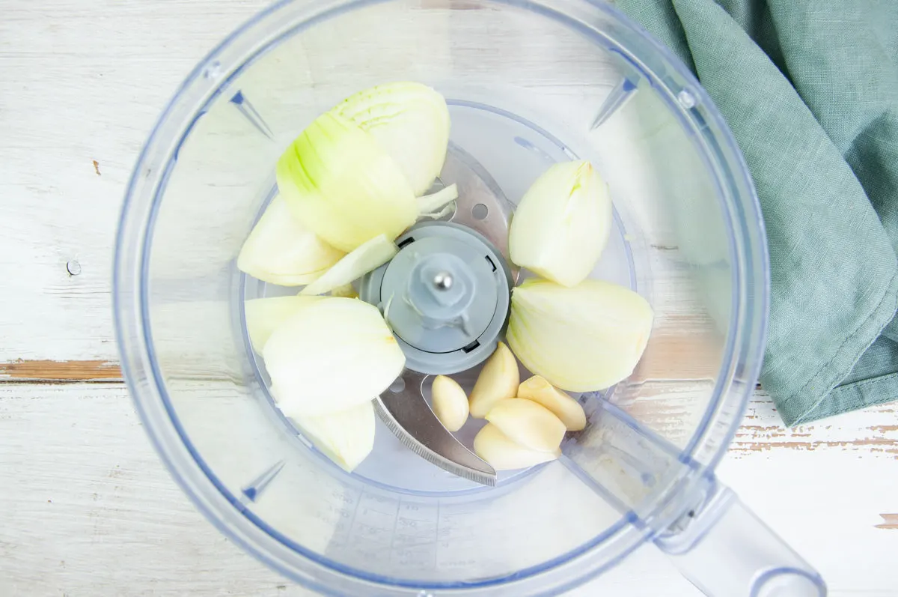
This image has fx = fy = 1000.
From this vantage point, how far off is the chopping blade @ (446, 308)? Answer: About 388 mm from the camera.
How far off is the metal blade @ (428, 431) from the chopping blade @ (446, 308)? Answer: Around 57 mm, point to point.
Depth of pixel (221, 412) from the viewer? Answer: Its depth is about 415 mm.
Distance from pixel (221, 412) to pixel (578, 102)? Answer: Roughly 204 mm in a straight line.
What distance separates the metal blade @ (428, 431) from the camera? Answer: I'd say 412 mm.
